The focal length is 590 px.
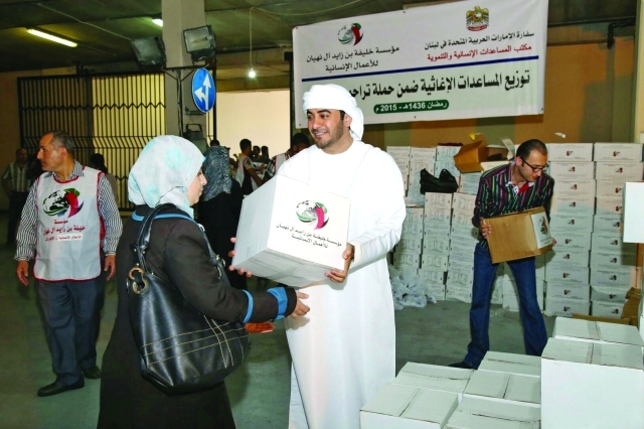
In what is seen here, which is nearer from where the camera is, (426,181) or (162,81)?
(426,181)

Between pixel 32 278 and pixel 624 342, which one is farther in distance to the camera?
pixel 32 278

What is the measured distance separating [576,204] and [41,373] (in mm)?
4502

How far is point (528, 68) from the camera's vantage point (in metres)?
5.88

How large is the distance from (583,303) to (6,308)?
5.47m

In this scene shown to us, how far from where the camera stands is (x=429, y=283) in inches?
237

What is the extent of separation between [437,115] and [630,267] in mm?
2489

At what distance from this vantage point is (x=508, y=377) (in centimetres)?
202

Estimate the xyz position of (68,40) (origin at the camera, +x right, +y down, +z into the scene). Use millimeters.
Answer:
(-4896, -3358, 11344)

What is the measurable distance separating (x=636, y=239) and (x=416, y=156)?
4.17 metres

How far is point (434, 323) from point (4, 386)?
330cm

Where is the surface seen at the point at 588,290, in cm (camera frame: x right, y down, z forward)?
(235, 67, 518)

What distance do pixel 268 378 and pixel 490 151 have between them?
4.54 metres

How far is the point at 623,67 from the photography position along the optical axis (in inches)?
331

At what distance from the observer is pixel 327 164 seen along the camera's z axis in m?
2.50

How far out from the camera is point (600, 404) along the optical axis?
1538mm

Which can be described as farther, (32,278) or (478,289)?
(32,278)

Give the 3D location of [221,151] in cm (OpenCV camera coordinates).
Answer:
(-81, -51, 472)

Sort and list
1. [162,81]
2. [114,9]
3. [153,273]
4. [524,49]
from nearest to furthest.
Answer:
[153,273]
[524,49]
[114,9]
[162,81]

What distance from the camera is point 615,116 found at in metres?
8.34

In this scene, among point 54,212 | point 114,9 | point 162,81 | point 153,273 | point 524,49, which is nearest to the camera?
point 153,273

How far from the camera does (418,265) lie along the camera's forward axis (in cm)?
607

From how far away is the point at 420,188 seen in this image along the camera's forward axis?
6.13 metres
